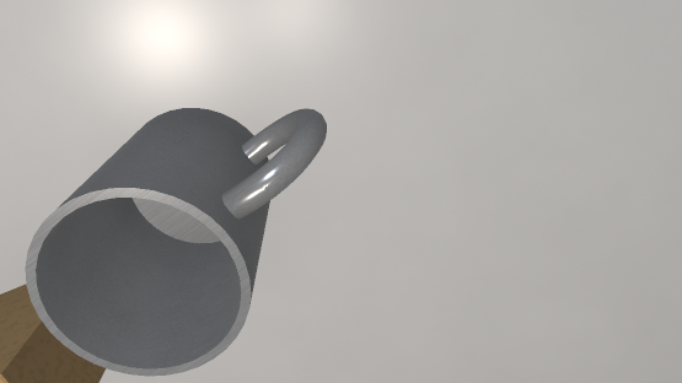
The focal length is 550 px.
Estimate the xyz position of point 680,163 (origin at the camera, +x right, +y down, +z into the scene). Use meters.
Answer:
(0.158, -0.013, 0.258)

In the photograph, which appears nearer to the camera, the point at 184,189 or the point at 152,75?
the point at 184,189

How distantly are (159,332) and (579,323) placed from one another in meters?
0.214

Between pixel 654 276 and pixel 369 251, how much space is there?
14.7cm

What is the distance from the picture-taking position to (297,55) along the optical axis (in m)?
0.232

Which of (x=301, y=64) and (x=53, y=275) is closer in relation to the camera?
(x=53, y=275)

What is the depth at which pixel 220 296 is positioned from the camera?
0.209 metres

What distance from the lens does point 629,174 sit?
0.850 ft

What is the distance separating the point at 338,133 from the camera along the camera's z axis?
24.6 cm

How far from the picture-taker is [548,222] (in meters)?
0.267

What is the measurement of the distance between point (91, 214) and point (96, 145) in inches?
1.97

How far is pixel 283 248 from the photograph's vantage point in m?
0.267

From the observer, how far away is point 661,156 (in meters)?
0.256

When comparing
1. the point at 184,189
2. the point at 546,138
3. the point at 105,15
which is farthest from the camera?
the point at 546,138

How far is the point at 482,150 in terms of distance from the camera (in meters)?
0.251

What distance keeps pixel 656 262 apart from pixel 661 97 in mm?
86

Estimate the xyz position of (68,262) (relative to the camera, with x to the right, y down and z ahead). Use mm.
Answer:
(-92, 24, 186)
